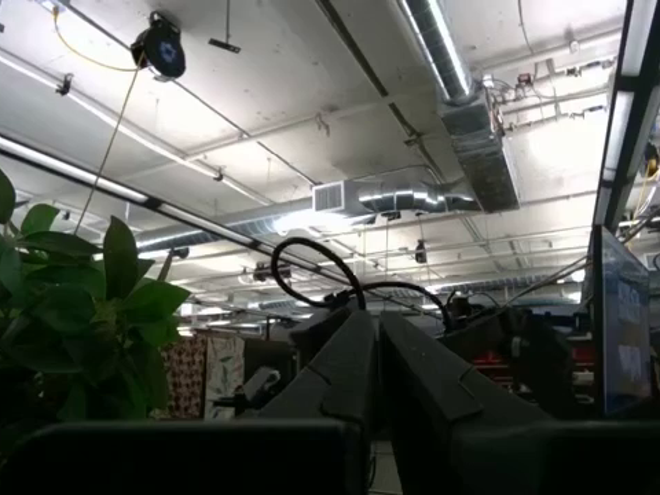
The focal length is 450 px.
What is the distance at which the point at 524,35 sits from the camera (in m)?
2.681

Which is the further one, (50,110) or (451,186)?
(451,186)

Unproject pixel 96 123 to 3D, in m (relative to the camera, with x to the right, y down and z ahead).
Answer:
(-1.688, -0.900, 3.231)

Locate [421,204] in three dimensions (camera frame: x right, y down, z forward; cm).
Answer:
(76.4, -36.0, 371.7)

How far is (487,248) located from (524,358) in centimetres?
519.6

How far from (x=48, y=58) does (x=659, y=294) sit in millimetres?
7206

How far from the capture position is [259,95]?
10.214 feet

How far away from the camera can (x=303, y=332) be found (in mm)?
429

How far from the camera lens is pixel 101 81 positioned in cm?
292.4

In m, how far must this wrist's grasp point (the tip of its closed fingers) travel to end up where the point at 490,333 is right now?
0.497

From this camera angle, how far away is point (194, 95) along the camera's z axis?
10.115 ft

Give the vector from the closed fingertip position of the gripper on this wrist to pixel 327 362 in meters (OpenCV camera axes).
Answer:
(-0.012, -0.001, -0.034)

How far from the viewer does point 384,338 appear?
0.090 meters

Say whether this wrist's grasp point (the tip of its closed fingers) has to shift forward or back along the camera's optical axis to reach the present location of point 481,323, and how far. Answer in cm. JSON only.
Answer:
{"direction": "forward", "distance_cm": 45.0}

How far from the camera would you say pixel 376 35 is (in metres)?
2.649

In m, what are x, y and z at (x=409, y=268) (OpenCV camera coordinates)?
(1.043, 0.284, 5.868)

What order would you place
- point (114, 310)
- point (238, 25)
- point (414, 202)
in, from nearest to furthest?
point (114, 310), point (238, 25), point (414, 202)

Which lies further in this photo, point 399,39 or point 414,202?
point 414,202

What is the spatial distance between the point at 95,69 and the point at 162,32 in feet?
1.983

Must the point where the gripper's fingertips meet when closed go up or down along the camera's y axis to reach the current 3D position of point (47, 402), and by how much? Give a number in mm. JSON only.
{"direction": "down", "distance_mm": 47}

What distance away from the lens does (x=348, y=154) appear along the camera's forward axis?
12.167 feet

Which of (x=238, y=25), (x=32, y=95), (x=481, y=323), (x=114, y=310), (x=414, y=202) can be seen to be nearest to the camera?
(x=114, y=310)

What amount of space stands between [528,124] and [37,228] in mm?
3551

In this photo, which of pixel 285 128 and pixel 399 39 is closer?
pixel 399 39

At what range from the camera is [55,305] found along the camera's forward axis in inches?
7.69

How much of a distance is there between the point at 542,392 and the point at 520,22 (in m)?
2.649

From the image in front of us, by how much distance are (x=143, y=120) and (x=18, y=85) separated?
2.537 feet
